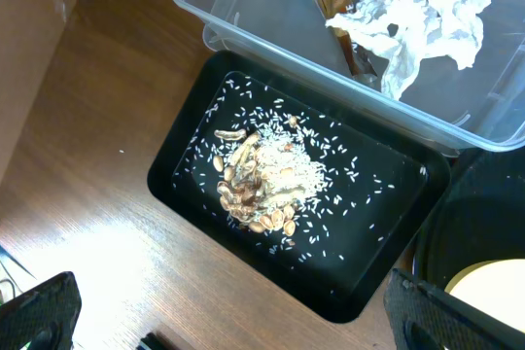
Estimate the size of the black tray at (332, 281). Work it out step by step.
Real size ≈ 28.2 cm
Edge pixels: (184, 104), (403, 250)
Size in pixels = √((403 − 184)² + (250 − 104)²) = 263 px
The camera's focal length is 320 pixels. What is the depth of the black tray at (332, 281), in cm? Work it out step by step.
Depth = focal length × real size ÷ size in pixels = 320 × 28.2 ÷ 263 = 34.3 cm
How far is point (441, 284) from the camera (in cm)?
30.5
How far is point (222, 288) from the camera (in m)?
0.385
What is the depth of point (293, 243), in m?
0.354
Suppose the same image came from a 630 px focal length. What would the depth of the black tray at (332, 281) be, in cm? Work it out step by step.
Depth = focal length × real size ÷ size in pixels = 630 × 28.2 ÷ 263 = 67.6 cm
